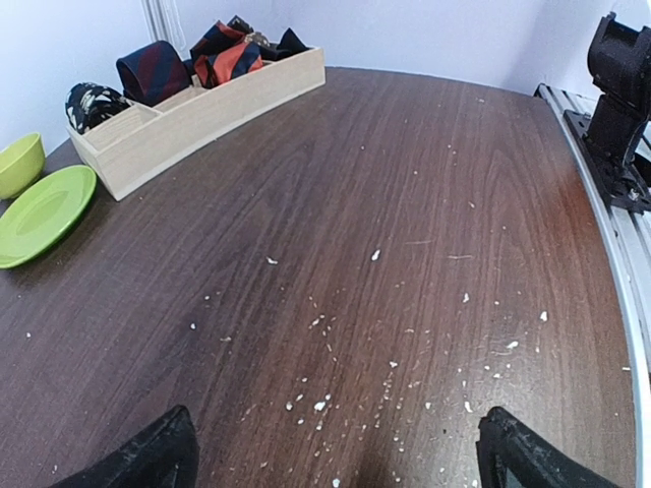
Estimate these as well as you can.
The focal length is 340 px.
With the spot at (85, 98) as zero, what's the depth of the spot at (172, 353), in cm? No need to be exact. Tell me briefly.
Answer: Depth difference is -9 cm.
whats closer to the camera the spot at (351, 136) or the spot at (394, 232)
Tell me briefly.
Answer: The spot at (394, 232) is in front.
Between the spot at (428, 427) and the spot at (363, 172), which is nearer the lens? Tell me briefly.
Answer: Closer: the spot at (428, 427)
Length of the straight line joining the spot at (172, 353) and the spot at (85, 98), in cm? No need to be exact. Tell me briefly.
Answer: roughly 29 cm
